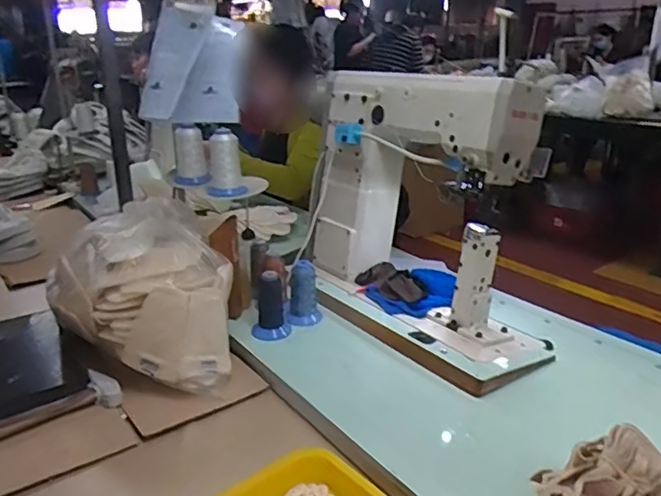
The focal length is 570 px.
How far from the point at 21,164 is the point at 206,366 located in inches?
62.33

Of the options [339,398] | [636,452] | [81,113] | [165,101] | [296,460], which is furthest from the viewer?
[81,113]

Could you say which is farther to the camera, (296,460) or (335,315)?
(335,315)

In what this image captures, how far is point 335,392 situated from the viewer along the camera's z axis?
1.12 metres

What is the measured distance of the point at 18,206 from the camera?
1.94 metres

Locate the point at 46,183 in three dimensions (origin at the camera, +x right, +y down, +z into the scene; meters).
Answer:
(-1.000, -0.228, 2.015)

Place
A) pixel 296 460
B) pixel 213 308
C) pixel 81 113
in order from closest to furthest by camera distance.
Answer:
pixel 296 460 < pixel 213 308 < pixel 81 113

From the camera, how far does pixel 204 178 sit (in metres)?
1.09

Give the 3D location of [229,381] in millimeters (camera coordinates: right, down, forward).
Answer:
(-155, 207, 883)

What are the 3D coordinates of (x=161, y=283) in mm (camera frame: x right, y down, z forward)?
(-254, 54, 862)

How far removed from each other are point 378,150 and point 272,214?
43.8cm

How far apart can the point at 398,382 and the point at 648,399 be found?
0.43 metres

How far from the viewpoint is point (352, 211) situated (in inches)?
45.97

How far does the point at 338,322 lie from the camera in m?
1.06

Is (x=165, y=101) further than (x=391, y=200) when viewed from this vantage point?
No

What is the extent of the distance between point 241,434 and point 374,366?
336 mm

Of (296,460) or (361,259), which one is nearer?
(296,460)

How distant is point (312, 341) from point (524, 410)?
17.81 inches

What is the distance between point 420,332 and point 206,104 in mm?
581

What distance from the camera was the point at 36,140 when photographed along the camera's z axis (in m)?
2.17

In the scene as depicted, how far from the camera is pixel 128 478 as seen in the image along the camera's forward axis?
764 mm

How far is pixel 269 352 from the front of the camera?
3.331 feet

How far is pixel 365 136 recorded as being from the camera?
1.07 meters
